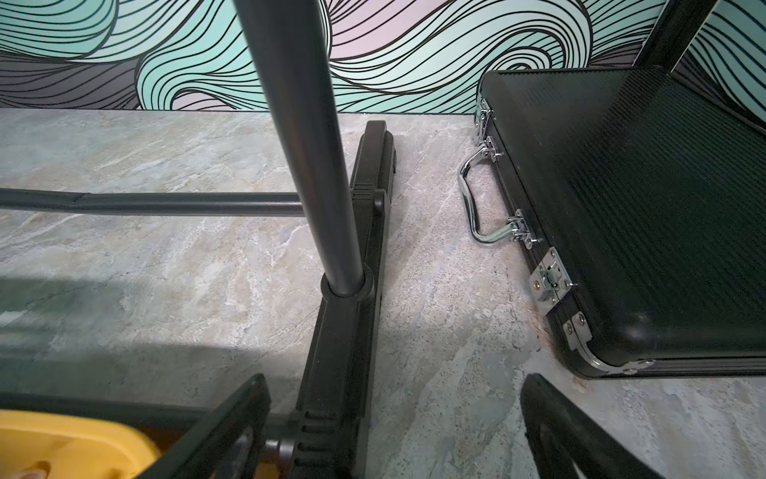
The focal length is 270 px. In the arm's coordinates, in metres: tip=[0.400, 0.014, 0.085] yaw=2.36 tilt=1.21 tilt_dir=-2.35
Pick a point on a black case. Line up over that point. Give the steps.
Black case: at (631, 167)
Where the gripper would land: (390, 437)
Offset right in the image ≈ 0.186 m
Offset up in the image ≈ 0.152 m
Image right, in the arm's axes = (cos(yaw), sin(yaw)) = (cos(2.36), sin(2.36)) = (-0.710, 0.704)
Image up, in the arm's axes = (-sin(yaw), cos(yaw)) = (-0.704, -0.710)
Move = offset right × image right + offset up × image up = 0.186 × (-0.710, 0.704) + 0.152 × (-0.704, -0.710) = (-0.239, 0.023) m
Goal = tip + move = (0.400, 0.014) + (-0.239, 0.023) = (0.161, 0.037) m
Length of the move = √((-0.239)² + 0.023²) = 0.240 m
Lined up already (within 0.02 m)? 0.240 ≥ 0.02, so no
